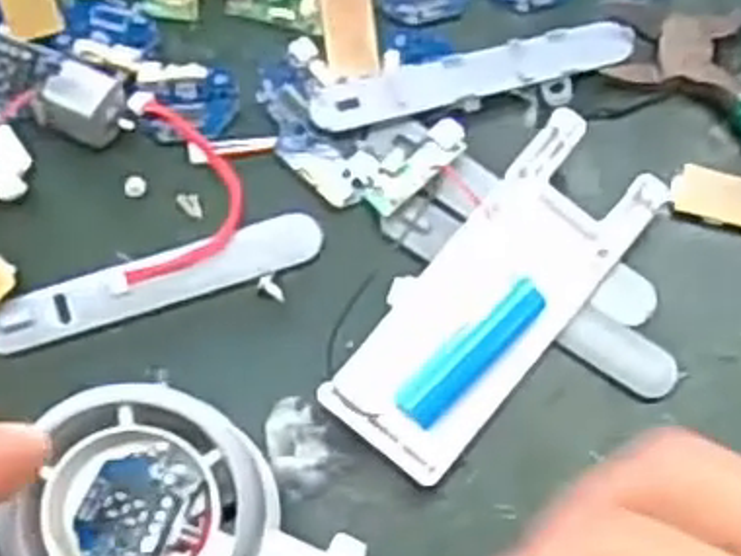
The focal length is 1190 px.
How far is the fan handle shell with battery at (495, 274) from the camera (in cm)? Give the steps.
Edge pixels: (654, 174), (402, 471)
True size ~ 10.7 cm
Size in the image = sqrt((654 - 402)**2 + (471 - 174)**2) = 390 px
Depth = focal length * true size / size in the image = 1190 * 10.7 / 390 = 32.6 cm
